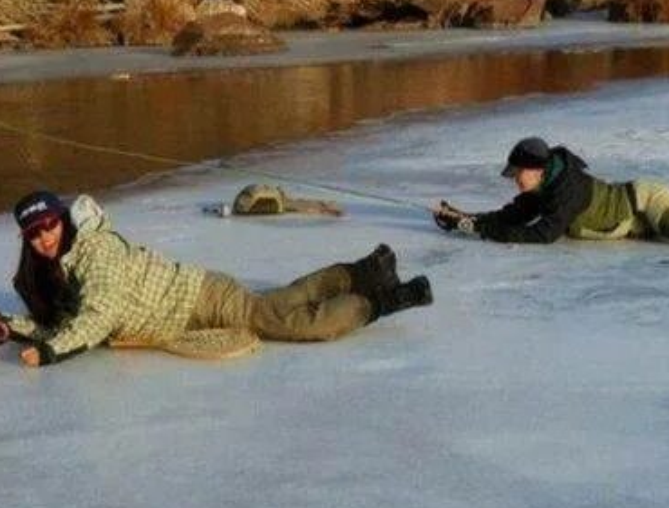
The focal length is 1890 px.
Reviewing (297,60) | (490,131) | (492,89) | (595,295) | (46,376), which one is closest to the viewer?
(46,376)

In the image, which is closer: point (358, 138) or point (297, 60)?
point (358, 138)

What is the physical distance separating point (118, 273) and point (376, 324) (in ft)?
4.26

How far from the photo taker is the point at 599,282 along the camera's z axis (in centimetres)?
853

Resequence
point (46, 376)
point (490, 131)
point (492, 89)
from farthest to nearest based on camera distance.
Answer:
point (492, 89) > point (490, 131) > point (46, 376)

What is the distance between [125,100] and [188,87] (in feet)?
4.65

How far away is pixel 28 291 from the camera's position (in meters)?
7.15

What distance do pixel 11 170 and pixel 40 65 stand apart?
30.6 feet

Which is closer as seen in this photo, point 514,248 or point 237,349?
point 237,349

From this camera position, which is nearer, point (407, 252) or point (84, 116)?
point (407, 252)

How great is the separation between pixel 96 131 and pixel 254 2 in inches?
503

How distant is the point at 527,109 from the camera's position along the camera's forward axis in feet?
53.9

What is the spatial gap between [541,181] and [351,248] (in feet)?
3.43

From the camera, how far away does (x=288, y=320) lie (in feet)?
24.1

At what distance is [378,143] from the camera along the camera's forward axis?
14.2 metres

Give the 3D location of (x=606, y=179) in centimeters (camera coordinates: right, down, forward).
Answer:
(169, -46, 1179)

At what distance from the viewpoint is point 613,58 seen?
22.5m

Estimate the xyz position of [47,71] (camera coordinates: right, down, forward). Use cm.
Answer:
(-326, -208, 2160)

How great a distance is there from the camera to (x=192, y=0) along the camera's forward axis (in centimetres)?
2722

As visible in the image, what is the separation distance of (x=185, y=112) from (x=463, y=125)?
3.05 metres

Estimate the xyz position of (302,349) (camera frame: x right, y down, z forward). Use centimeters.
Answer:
(-12, 37, 730)

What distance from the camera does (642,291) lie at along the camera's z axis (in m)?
8.29

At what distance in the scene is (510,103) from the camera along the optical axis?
17.0 m
